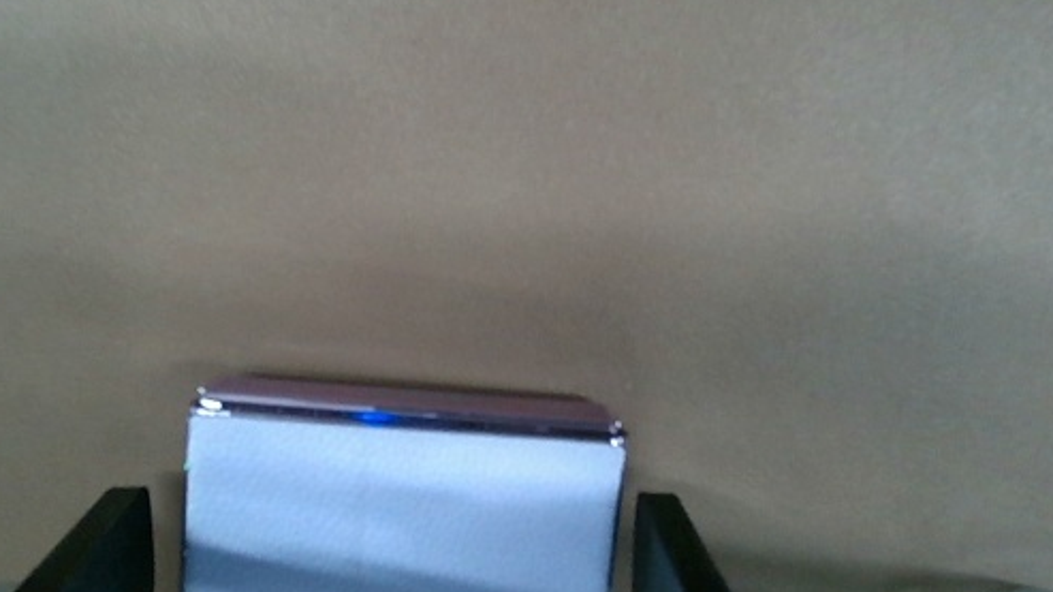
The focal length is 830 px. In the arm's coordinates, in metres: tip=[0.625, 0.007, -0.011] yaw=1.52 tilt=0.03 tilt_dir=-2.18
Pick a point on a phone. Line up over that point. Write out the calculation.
Phone: at (396, 552)
Going straight down, the gripper lands at: (401, 513)
Gap right in the image ≈ 0.001 m
Gap up in the image ≈ 0.003 m
Image right, in the arm's axes = (cos(yaw), sin(yaw)) = (cos(1.52), sin(1.52)) = (0.051, 0.999)
Image up, in the arm's axes = (-sin(yaw), cos(yaw)) = (-0.999, 0.051)
Move = gap right × image right + gap up × image up = 0.001 × (0.051, 0.999) + 0.003 × (-0.999, 0.051) = (-0.003, 0.001) m
Target = tip + move = (0.625, 0.007) + (-0.003, 0.001) = (0.622, 0.008) m
Length of the move = √((-0.003)² + 0.001²) = 0.003 m
Lined up before moving (within 0.02 m)? 0.003 < 0.02, so yes
